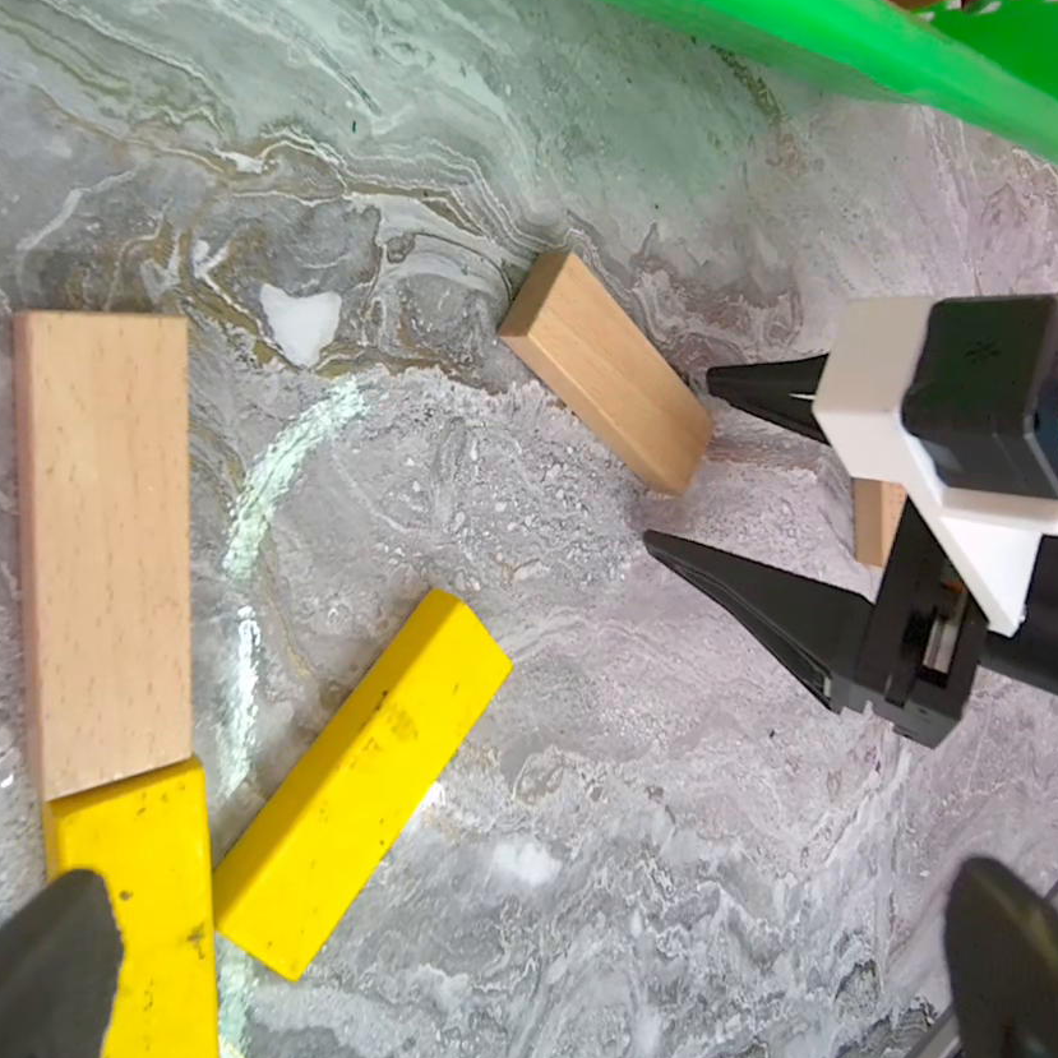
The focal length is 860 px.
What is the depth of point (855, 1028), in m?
0.45
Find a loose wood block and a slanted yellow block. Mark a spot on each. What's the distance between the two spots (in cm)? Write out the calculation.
Loose wood block: at (603, 366), depth ≈ 26.1 cm
Slanted yellow block: at (364, 780), depth ≈ 21.6 cm
Difference in the image plane ≈ 11.9 cm
Depth difference = 26.1 - 21.6 = 4.5 cm
Distance = √(difference in the image plane² + depth difference²) = √(11.9² + 4.5²) = 12.7 cm
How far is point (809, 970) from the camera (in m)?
0.41
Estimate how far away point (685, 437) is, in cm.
29.1
